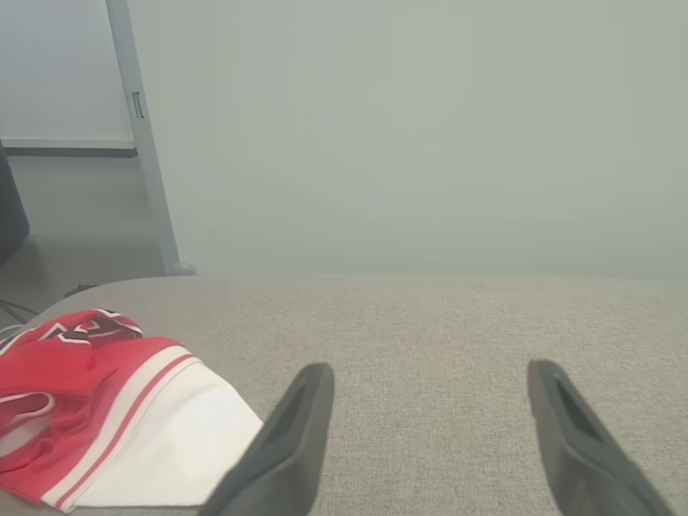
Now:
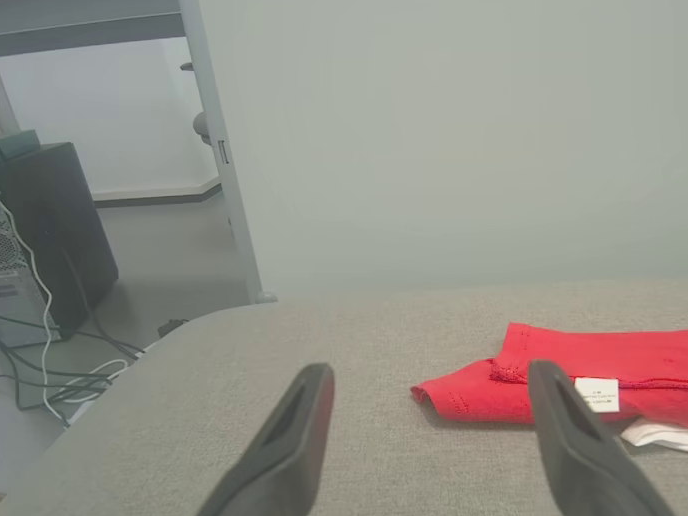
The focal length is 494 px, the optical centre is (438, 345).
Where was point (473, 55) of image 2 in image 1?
[416, 26]
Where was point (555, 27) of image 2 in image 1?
[503, 6]
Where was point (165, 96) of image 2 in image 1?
[91, 37]
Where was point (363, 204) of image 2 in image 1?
[292, 175]
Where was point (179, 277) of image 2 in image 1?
[97, 237]
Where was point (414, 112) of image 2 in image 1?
[350, 81]
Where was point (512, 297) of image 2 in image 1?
[434, 288]
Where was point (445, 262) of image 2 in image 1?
[378, 243]
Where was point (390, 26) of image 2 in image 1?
out of view
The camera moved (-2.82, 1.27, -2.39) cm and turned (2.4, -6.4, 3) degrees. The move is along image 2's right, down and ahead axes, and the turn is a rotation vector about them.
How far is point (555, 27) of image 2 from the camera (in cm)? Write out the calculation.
Same point in image 1: (503, 6)
Lens distortion: too large to triangulate
Depth by eye: about 69.2 cm
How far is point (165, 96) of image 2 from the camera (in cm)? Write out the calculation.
Same point in image 1: (91, 37)
Lens distortion: too large to triangulate
Depth by eye: about 257.0 cm
